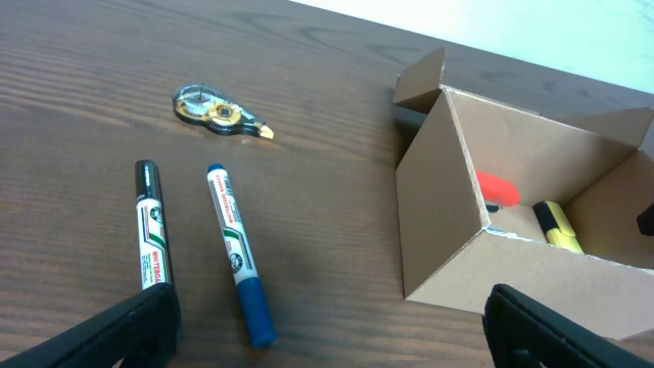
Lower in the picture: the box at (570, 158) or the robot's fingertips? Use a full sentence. In the picture, the robot's fingertips appear lower than the box at (570, 158).
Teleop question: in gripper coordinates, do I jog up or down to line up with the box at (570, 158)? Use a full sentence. For pointing at the box at (570, 158), the required vertical shift in the gripper frame is down.
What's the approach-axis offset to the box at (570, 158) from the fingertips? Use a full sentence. Projected onto the approach axis, the distance from the fingertips to the box comes to 21.3cm.
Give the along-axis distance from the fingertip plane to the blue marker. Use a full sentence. Ignoring sideways offset, the blue marker is ahead of the fingertips along the gripper's axis by 9.0cm.
